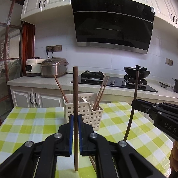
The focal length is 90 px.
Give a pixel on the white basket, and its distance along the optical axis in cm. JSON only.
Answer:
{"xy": [84, 111], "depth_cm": 32.8}

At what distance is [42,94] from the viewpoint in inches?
30.54

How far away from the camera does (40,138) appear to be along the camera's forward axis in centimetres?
29.4

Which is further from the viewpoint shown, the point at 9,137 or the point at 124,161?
the point at 9,137

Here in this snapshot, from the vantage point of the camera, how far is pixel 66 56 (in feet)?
4.000

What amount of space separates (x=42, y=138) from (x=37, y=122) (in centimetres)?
12.2

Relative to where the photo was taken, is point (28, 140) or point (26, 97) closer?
point (28, 140)

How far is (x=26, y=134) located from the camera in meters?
0.294

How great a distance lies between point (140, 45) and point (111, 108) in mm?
892

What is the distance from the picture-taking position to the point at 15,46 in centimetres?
96.2

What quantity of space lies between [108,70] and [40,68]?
2.850ft

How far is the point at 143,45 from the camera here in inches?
36.82

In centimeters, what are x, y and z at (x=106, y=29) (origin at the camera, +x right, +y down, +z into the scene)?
(21.4, -65.4, 88.3)

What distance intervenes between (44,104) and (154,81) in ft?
4.784

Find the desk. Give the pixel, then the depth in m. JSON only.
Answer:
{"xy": [22, 123], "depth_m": 0.357}

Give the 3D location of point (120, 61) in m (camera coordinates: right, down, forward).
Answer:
(0.416, -0.360, 1.164)

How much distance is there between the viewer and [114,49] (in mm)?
1128

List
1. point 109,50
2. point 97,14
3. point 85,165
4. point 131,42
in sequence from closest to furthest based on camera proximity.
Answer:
point 85,165
point 97,14
point 131,42
point 109,50

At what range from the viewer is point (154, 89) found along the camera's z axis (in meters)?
0.785
